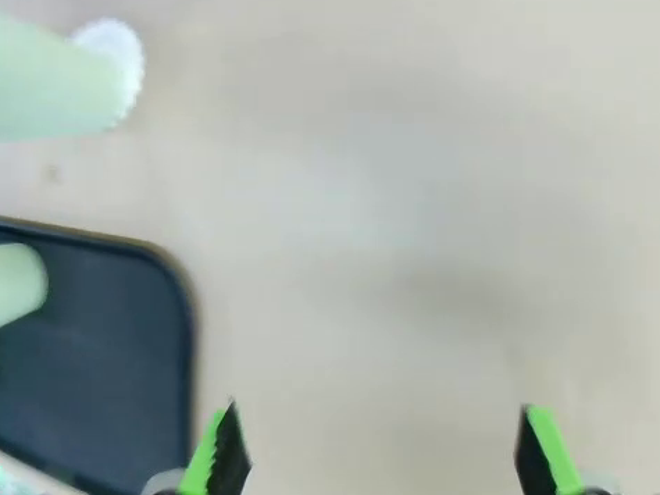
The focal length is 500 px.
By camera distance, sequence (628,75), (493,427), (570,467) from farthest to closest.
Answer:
(493,427) > (628,75) > (570,467)

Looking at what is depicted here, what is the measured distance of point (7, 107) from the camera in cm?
25.0

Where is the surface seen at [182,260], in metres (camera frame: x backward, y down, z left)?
(-0.379, 0.009, 0.114)

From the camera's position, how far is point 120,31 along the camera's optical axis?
14.45 inches

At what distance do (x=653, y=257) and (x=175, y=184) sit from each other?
354mm

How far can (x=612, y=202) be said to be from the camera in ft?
1.000

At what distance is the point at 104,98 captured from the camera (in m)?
0.346

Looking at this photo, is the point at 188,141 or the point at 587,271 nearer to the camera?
the point at 587,271

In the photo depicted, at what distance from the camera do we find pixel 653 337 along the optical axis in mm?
309

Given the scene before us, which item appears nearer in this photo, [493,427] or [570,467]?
[570,467]

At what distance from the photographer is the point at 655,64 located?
11.18 inches

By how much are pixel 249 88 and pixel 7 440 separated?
1.512 ft

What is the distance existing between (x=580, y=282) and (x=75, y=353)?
0.422 m

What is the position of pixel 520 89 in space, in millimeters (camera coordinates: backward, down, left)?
(-309, -107, -124)

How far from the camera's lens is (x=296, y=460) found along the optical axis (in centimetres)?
38.4

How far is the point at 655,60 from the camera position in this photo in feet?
0.930

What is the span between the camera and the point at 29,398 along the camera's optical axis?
0.440 meters

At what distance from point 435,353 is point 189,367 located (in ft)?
0.627

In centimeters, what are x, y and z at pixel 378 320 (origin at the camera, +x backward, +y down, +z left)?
(-35.2, 5.1, -3.4)

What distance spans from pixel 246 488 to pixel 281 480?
0.118 feet

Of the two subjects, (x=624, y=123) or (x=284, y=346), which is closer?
(x=624, y=123)

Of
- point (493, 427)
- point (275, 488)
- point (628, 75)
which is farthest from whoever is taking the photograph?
point (275, 488)

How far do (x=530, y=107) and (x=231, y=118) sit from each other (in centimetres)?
20.9
